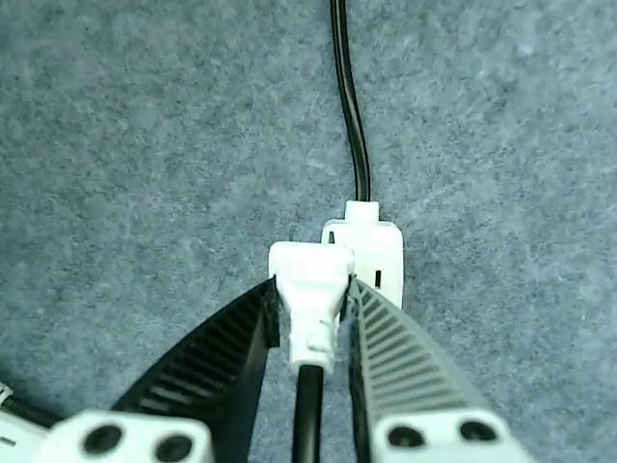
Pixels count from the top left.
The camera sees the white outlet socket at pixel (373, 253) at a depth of 5.9 inches.
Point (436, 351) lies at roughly 3.8 inches from the camera.
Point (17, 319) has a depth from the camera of 7.5 inches.
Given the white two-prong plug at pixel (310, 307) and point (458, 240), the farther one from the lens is point (458, 240).
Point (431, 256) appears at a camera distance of 6.6 inches.
